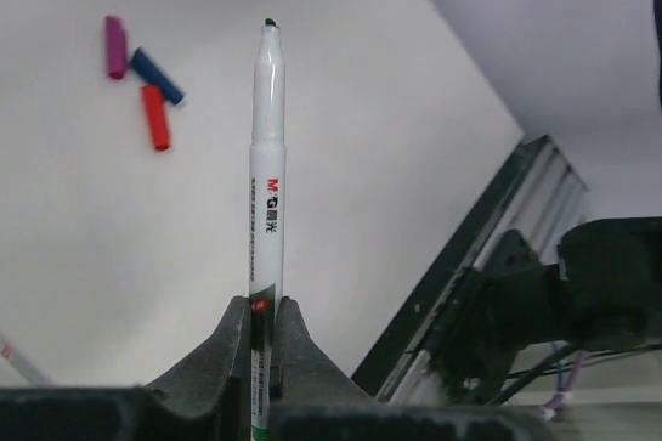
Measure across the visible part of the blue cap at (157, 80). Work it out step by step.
Physical size ≈ 4.2 cm
Edge pixels: (132, 54), (180, 103)
Size in pixels = sqrt((180 - 132)^2 + (103 - 54)^2) = 69 px
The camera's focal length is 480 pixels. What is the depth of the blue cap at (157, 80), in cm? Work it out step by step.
Distance from the camera = focal length * physical size / size in pixels = 480 * 4.2 / 69 = 29.2 cm
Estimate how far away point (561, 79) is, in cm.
55.6
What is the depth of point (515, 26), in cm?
55.0
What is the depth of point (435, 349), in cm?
38.2
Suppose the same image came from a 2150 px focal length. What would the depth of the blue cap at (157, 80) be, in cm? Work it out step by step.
Distance from the camera = focal length * physical size / size in pixels = 2150 * 4.2 / 69 = 130.9 cm
